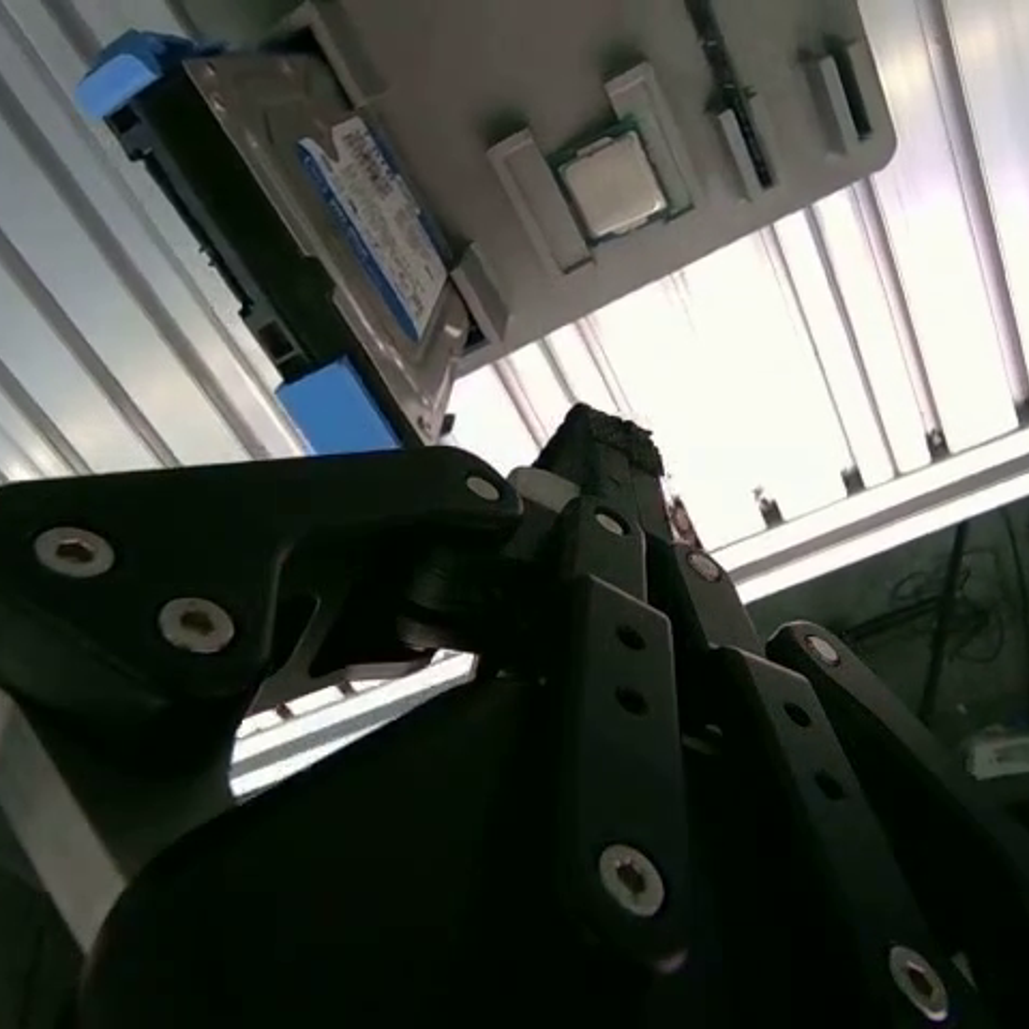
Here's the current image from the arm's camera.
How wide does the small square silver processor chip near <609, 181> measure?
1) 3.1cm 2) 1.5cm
1) 3.1cm

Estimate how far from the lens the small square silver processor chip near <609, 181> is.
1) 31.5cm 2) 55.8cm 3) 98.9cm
1) 31.5cm

